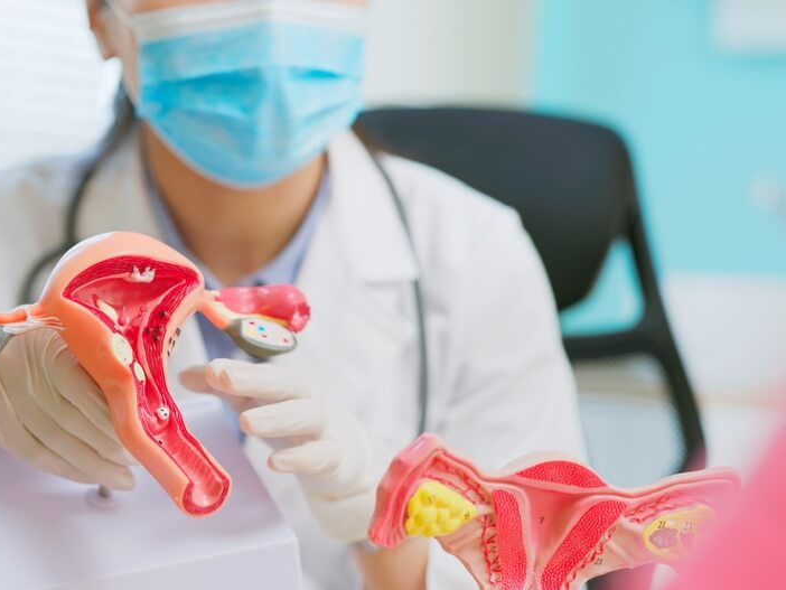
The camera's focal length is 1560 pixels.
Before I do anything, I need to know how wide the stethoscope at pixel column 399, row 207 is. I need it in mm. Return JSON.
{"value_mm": 254}

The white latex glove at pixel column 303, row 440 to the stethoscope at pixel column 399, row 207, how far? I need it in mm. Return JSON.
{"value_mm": 345}

